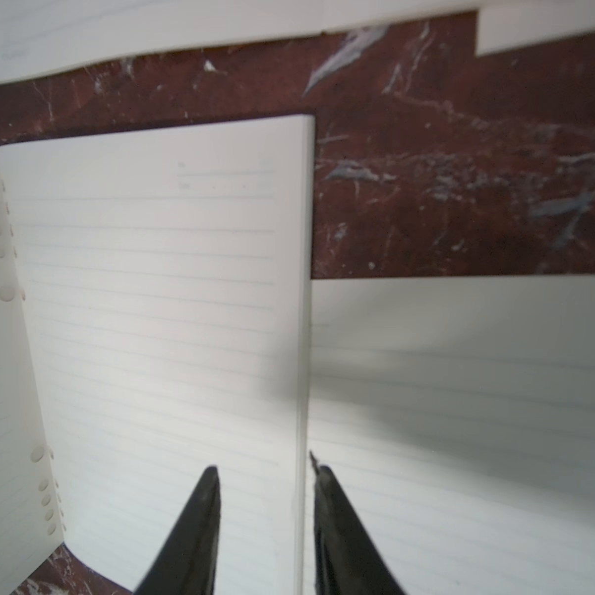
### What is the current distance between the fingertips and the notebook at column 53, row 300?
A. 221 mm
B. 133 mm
B

